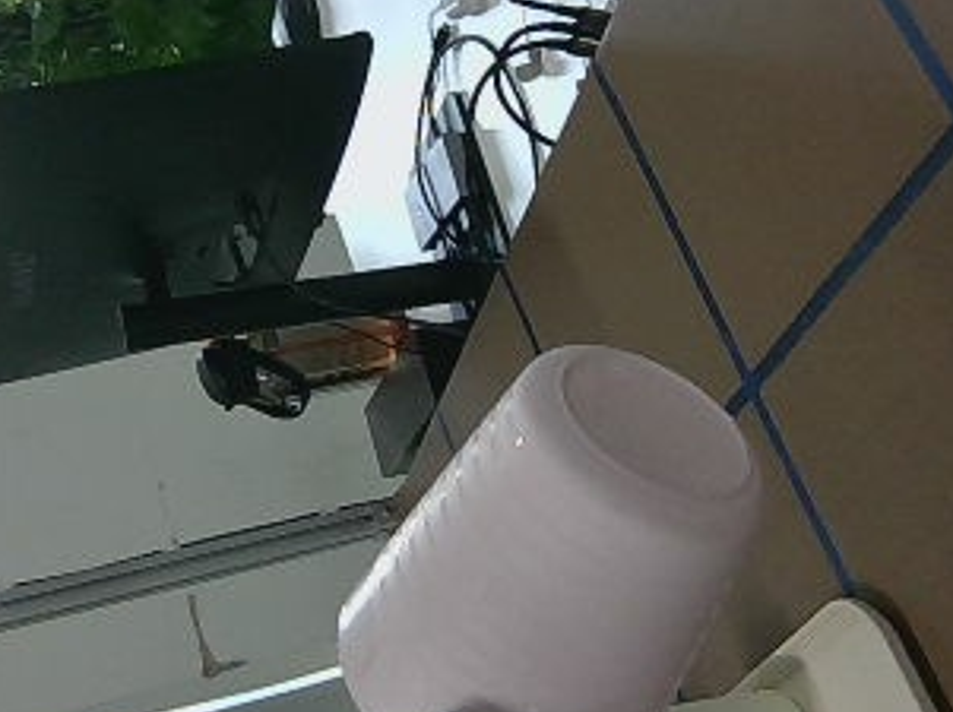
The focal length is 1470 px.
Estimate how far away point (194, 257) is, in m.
1.306
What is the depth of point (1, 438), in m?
2.708
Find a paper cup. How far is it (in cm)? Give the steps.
Location: (539, 605)
Edge pixels: (422, 503), (695, 650)
Span in pixels = √((695 − 422)² + (650 − 503)²) = 310 px
True span ≈ 6.7 cm
Depth = focal length × true span / span in pixels = 1470 × 6.7 / 310 = 31.8 cm
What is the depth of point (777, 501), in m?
0.823
